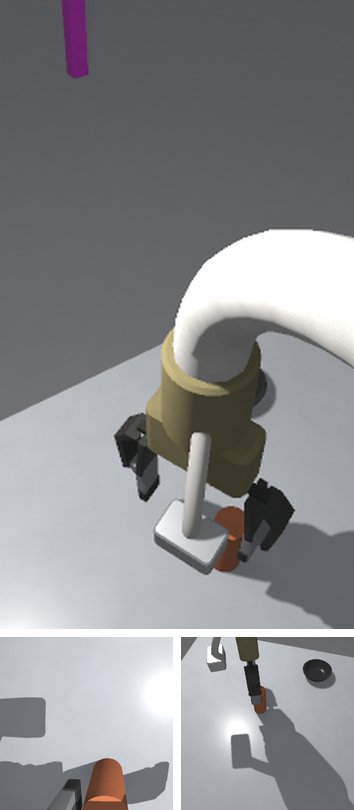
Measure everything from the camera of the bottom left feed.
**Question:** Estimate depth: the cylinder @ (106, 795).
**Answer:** 97 mm

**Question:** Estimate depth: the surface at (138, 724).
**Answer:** 159 mm

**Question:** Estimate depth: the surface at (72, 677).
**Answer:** 163 mm

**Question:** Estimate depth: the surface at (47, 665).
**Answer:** 166 mm

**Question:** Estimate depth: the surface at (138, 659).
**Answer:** 150 mm

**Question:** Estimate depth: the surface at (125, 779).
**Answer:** 169 mm

